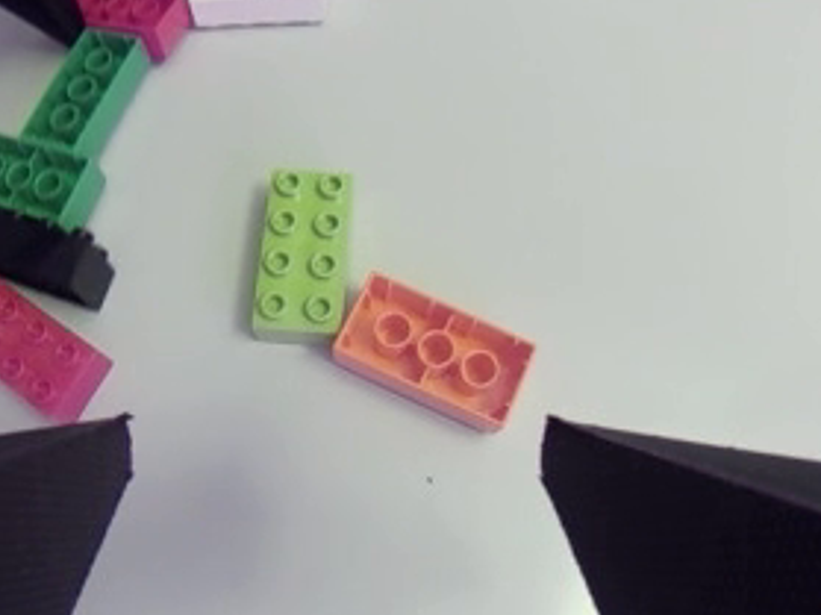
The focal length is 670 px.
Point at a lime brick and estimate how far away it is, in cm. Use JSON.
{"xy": [307, 248], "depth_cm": 23.9}
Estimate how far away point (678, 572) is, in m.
0.068
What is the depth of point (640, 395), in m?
0.234
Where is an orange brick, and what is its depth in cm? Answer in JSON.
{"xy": [434, 345], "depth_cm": 22.8}
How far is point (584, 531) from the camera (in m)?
0.093
